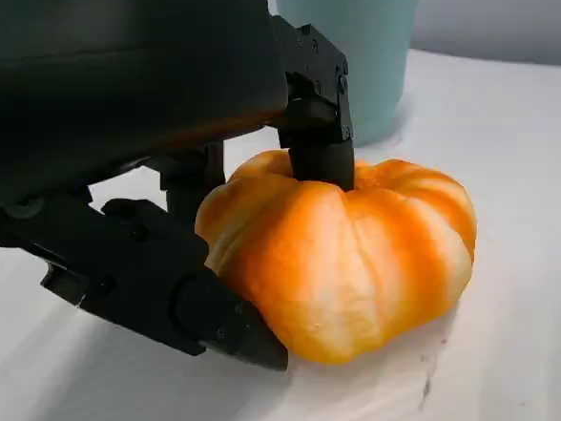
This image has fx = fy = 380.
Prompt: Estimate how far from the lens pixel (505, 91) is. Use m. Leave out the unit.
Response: 0.294

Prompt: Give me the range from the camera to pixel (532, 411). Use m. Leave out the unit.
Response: 0.127

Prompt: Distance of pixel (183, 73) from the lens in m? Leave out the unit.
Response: 0.067

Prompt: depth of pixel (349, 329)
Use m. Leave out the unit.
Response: 0.106

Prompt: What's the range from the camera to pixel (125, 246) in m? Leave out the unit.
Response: 0.080

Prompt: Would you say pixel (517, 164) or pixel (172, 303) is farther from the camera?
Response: pixel (517, 164)

